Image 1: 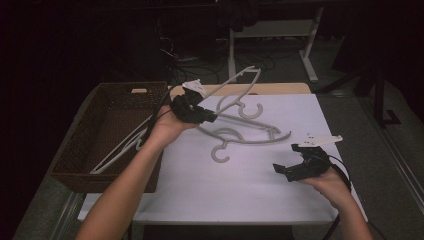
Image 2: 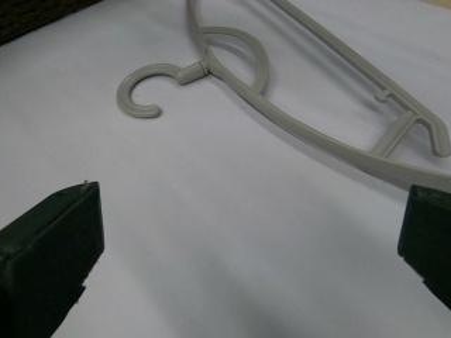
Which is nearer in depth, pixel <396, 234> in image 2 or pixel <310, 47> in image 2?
pixel <396, 234> in image 2

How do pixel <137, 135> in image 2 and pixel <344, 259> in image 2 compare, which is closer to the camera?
pixel <344, 259> in image 2

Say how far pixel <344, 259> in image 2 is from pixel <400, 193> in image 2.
6 cm

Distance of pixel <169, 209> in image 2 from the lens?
20 cm

